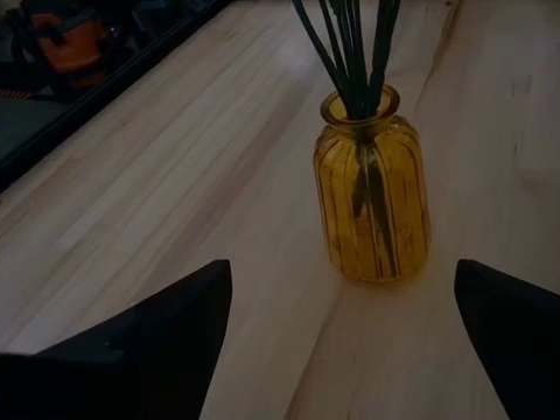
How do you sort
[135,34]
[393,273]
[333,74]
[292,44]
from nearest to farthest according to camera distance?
1. [333,74]
2. [393,273]
3. [292,44]
4. [135,34]

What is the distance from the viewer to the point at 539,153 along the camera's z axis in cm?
26.6

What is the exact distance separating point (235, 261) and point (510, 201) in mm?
197

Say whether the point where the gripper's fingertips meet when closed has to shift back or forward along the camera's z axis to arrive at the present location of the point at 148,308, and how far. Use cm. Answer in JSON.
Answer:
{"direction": "back", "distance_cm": 3.2}

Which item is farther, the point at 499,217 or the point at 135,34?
the point at 135,34

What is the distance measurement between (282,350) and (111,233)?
0.639 feet

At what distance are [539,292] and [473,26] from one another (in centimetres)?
44.1

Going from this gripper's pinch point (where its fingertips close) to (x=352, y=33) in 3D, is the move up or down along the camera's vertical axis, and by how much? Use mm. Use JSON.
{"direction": "up", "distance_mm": 93}

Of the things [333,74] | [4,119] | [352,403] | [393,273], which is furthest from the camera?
[4,119]

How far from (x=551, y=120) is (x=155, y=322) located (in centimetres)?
33.5

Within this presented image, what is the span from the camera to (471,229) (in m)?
0.239

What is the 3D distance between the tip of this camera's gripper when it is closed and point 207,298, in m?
0.041

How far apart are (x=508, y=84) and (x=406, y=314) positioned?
251 millimetres

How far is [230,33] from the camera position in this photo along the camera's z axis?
58.2 centimetres

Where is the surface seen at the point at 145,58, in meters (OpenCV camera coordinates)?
(-0.193, -0.218, 0.561)

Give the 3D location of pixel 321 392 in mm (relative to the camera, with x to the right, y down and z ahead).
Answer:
(22, 97, 199)

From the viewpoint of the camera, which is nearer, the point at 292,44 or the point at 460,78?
the point at 460,78

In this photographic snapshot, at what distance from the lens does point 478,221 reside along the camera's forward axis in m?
0.242

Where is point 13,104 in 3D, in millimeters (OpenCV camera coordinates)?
(-2012, -799, 3022)

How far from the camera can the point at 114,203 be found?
0.364 meters

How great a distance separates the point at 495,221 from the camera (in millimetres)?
239

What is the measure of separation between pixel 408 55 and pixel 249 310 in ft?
1.079

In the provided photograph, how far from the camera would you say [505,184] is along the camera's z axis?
0.256m

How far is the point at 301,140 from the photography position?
0.354 metres

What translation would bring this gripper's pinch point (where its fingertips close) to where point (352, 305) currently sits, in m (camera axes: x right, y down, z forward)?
(0.025, 0.038, 0.119)

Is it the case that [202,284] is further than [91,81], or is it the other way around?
[91,81]

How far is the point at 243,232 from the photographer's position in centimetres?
29.4
